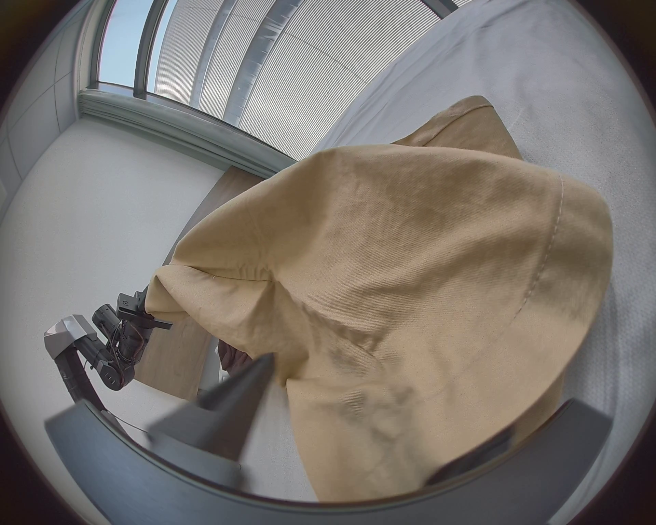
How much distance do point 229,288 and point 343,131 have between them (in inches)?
23.19

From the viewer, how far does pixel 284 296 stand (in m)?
0.154

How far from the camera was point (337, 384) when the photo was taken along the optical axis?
95mm

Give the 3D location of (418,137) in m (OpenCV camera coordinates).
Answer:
(0.059, -0.081, 0.092)

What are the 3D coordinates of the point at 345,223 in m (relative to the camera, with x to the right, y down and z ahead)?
(0.010, -0.021, 0.094)

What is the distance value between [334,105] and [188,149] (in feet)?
3.749

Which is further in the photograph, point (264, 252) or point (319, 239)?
point (264, 252)

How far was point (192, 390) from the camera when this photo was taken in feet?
1.933

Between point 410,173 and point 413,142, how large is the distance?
0.192ft

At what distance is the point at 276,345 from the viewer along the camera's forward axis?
0.141 m

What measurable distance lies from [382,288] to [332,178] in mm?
67

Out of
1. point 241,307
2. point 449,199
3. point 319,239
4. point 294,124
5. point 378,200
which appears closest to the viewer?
point 449,199

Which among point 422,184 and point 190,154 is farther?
point 190,154

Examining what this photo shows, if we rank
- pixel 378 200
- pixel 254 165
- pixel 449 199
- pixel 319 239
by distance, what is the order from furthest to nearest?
pixel 254 165 → pixel 319 239 → pixel 378 200 → pixel 449 199

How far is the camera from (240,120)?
97.1 centimetres

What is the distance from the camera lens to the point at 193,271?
0.179 meters

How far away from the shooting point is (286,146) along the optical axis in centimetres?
114.4

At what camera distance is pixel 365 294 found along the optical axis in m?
0.084

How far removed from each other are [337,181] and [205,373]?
1.024 m

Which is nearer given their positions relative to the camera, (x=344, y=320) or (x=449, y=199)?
(x=449, y=199)

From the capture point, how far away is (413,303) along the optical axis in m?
0.069

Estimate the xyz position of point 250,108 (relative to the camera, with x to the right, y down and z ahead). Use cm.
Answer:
(-52.6, -105.0, 90.2)
